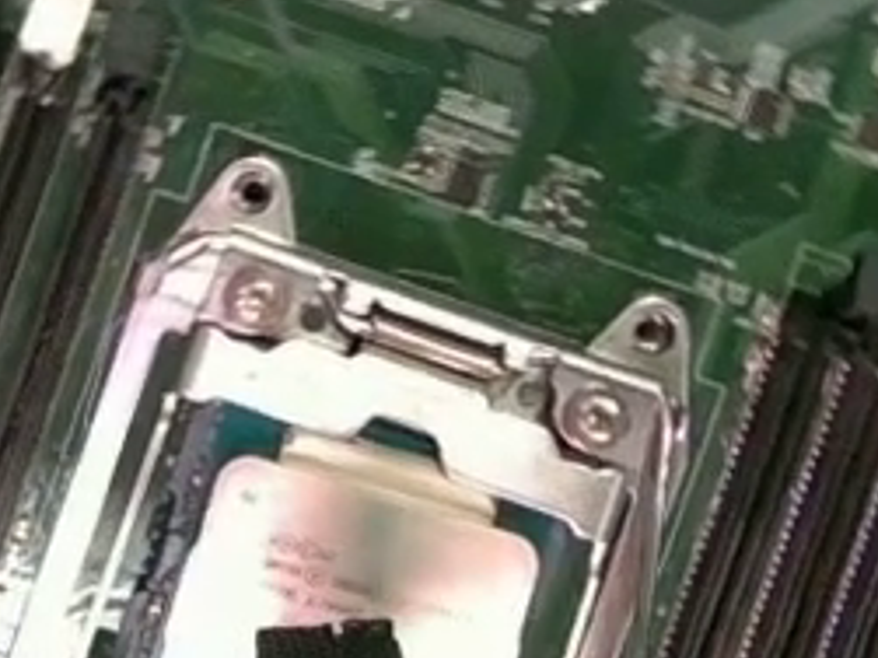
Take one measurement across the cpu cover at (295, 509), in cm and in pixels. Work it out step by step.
Actual size ~ 7.5 cm
Endpoints: (86, 450), (641, 609)
Size in pixels = sqrt((641 - 86)**2 + (609 - 450)**2) = 577 px
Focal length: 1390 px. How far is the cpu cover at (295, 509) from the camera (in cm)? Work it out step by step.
Depth = focal length * actual size / size in pixels = 1390 * 7.5 / 577 = 18.1 cm
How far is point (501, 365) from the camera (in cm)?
17.8
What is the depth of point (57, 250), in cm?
18.2
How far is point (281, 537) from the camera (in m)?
0.17
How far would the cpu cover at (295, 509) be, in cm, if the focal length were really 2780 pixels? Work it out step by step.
Depth = focal length * actual size / size in pixels = 2780 * 7.5 / 577 = 36.1 cm
